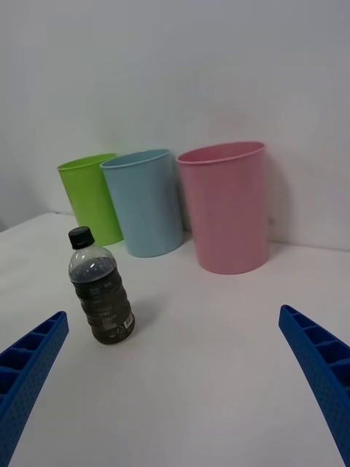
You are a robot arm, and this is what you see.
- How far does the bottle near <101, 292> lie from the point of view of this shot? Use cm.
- ~40.0 cm
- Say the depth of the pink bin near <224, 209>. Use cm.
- ~50.0 cm
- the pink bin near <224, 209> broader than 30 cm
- nope
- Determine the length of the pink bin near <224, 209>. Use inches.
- ~10.4 in
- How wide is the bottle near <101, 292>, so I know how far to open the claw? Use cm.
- ~6.6 cm
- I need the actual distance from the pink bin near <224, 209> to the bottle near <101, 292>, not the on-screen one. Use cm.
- ~24.8 cm
